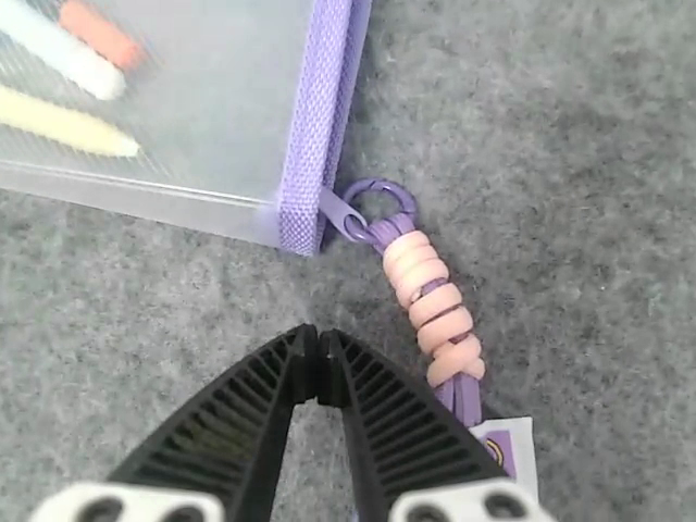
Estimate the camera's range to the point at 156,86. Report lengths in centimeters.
Seen from the camera, the point at 156,86 lies at a depth of 15.1 cm.
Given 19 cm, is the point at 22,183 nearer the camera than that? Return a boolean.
True
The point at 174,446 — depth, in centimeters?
Measured from the camera, the point at 174,446 is 8.5 cm away.
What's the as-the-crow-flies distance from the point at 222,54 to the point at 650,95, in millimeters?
The distance from the point at 222,54 to the point at 650,95 is 130 mm.
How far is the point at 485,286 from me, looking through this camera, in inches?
The distance between the lens and the point at 485,286 is 5.4 in.
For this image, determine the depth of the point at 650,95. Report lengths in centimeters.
The camera sees the point at 650,95 at a depth of 14.7 cm.
